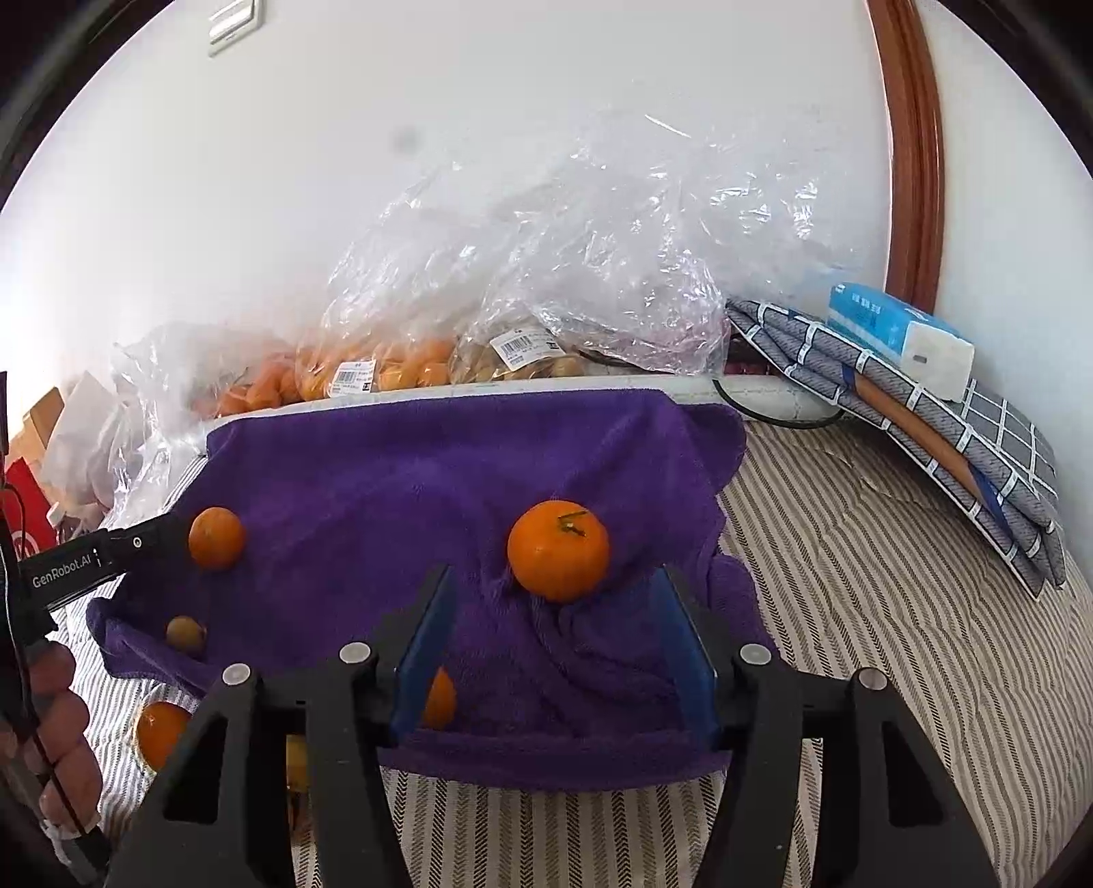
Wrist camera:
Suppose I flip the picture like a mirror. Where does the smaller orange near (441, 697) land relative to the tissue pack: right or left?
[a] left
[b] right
b

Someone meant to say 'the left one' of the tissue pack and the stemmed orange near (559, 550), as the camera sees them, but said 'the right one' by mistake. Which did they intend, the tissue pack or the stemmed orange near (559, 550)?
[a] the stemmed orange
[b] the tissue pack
a

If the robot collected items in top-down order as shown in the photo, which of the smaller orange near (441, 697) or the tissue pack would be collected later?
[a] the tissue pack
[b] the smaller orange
b

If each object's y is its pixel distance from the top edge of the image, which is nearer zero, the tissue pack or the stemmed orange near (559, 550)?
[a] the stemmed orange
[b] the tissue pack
b

